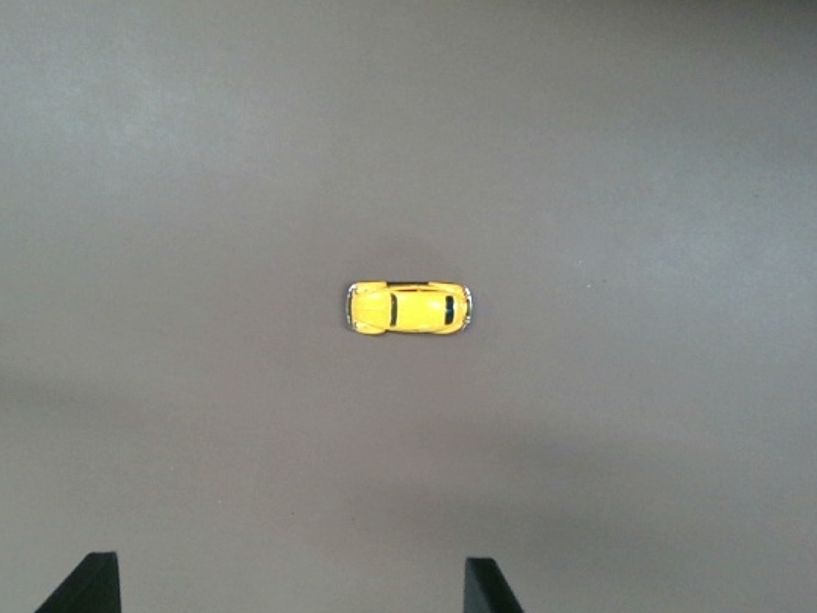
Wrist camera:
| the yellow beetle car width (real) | 0.044 m. |
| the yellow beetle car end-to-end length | 0.111 m. |
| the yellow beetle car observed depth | 0.523 m. |
